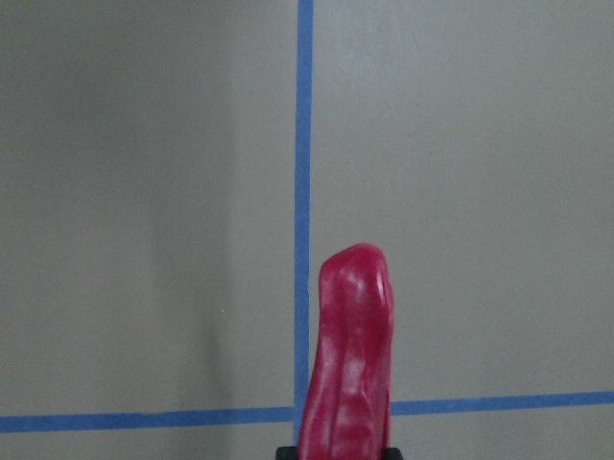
need distance the surface at [279, 349] to the surface at [298, 380]
I need it in cm. Number only.
2.5

Measure how much further back the surface at [540, 253] is relative to the surface at [356, 444]. I need it in cm. Number only.
18.7

depth of the surface at [566, 186]
I need it in cm. Number only.
32.6

Find the distance between the surface at [323, 223] and the camera. I need it in cm. Number only.
29.5

How far back from the lens is the surface at [279, 349] in cm? Number only.
29.2

Work out how far the surface at [339, 190] is from the surface at [323, 223]. I need it in cm. Number only.
2.5

What depth would a depth sensor at the camera report for the surface at [298, 380] in cm? Number only.
29.5

What's the range from the camera to the surface at [339, 190] in cm? Number only.
29.6

